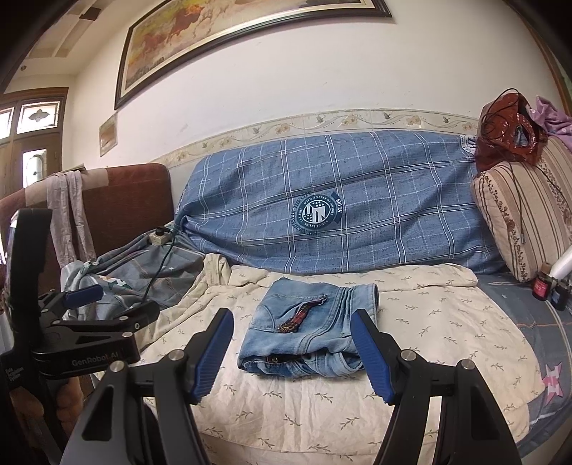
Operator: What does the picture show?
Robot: A gripper faces a bed with a folded denim garment on a cream leaf-print quilt, with a blue plaid cloth behind it and a striped pillow to the right.
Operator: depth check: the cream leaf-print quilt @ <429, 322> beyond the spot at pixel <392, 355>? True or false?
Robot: True
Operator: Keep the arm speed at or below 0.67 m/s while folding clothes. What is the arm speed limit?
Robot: The arm speed limit is 0.67 m/s.
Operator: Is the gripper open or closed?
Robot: It is open.
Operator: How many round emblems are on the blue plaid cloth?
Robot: There is one round emblem on the blue plaid cloth.
